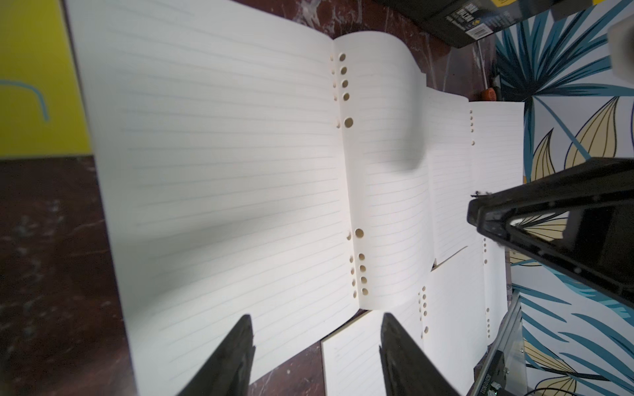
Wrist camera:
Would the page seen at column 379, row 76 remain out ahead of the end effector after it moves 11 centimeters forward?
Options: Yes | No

Yes

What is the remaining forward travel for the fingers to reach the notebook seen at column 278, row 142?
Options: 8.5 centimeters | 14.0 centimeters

8.5 centimeters

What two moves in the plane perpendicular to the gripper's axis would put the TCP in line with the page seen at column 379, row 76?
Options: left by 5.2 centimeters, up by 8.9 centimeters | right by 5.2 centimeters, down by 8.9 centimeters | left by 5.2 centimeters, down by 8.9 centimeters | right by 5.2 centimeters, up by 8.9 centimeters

right by 5.2 centimeters, up by 8.9 centimeters

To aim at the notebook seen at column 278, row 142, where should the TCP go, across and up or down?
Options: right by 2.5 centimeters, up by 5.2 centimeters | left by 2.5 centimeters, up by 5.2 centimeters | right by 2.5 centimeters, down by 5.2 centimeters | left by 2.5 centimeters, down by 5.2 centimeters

left by 2.5 centimeters, up by 5.2 centimeters

